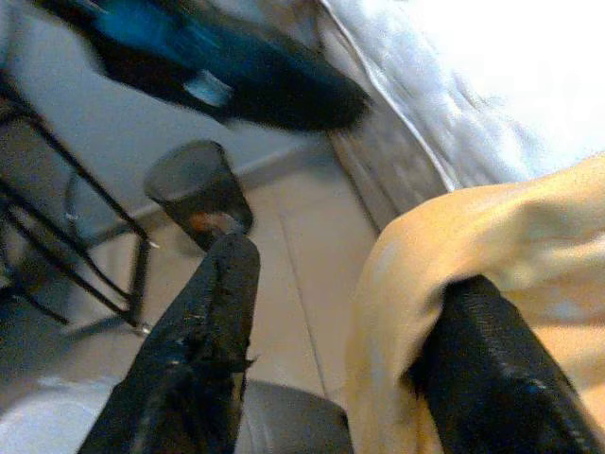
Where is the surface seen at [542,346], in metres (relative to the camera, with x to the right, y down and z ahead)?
(0.040, 0.020, 0.063)

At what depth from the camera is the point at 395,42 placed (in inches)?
18.76

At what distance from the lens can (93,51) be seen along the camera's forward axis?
0.104 meters

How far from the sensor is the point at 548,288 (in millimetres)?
79

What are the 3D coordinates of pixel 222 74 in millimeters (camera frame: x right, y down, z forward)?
(-21, -40, 101)

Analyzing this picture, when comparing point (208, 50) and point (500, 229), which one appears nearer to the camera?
point (500, 229)

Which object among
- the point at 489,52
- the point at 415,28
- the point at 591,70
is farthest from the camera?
the point at 415,28

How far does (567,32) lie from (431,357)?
354mm

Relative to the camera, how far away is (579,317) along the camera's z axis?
82mm

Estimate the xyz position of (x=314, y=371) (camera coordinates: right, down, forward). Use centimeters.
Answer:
(2.5, 31.4, 80.6)

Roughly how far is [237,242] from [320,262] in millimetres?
835

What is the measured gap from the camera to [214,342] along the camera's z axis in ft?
0.213

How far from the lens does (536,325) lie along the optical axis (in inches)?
3.31

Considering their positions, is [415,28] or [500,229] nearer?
[500,229]

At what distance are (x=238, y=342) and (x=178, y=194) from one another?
35.59 inches

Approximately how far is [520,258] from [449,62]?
362 mm

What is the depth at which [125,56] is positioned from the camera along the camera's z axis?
0.338ft

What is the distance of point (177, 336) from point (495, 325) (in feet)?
0.176

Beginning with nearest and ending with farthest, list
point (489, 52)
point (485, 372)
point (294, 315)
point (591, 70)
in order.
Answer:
point (485, 372), point (591, 70), point (489, 52), point (294, 315)

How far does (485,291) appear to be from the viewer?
0.228 ft

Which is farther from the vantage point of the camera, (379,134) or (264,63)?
(379,134)

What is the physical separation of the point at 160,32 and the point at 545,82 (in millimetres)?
304

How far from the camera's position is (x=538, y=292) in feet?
0.260
